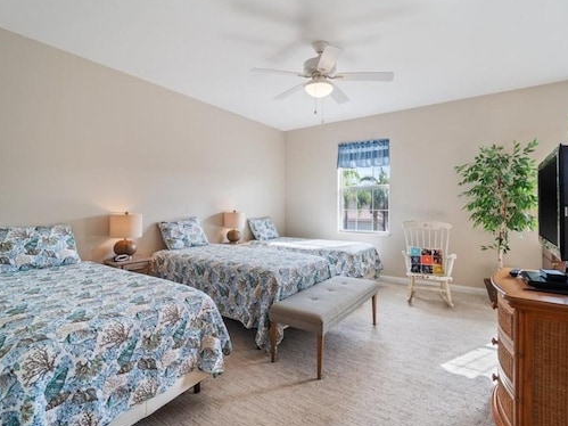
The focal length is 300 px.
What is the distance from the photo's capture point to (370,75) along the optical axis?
2.65 m

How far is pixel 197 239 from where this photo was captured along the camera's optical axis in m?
4.00

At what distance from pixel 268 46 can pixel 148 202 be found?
2294mm

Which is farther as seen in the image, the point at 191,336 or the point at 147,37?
the point at 147,37

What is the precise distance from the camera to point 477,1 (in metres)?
2.18

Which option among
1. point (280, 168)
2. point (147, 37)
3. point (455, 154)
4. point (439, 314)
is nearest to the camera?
point (147, 37)

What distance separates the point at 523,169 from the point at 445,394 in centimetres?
265

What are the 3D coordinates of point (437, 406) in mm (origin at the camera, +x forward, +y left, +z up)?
(1875, -947, -1189)

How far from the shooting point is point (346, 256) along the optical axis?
12.9 ft

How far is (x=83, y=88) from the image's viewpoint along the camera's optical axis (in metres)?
3.13

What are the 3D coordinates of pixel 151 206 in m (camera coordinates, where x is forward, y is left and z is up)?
(3.79, 1.66, 0.08)

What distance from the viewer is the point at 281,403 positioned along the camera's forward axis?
74.9 inches

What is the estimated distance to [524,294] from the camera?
4.47ft

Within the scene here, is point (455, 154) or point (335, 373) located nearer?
point (335, 373)

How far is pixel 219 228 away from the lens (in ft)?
15.2

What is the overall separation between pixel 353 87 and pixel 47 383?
12.6 feet

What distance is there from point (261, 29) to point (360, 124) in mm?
2834

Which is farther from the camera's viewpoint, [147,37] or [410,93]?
[410,93]

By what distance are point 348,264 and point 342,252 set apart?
0.64 ft

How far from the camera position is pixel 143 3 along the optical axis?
227cm

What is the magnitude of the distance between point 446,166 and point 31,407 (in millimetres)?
4677

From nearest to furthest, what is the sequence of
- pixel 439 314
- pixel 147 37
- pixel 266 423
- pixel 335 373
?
1. pixel 266 423
2. pixel 335 373
3. pixel 147 37
4. pixel 439 314

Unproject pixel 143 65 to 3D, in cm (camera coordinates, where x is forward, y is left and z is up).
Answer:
(328, 153, 161)
